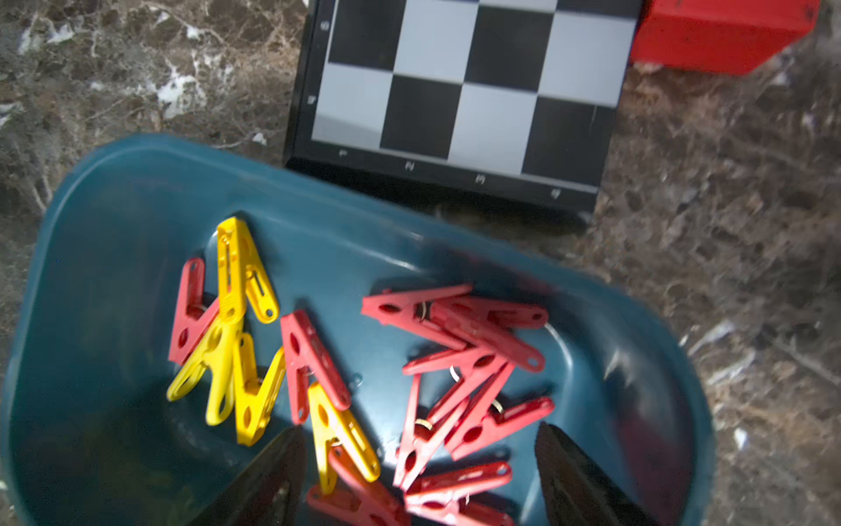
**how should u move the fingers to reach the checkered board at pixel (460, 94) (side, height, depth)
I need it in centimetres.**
Right 1.8 cm, then up 9.4 cm, then forward 8.5 cm

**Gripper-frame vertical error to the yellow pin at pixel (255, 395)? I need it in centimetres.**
Down 4.1 cm

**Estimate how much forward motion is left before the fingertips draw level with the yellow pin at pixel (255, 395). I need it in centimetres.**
5.3 cm

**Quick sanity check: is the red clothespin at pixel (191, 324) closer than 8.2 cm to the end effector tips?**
No

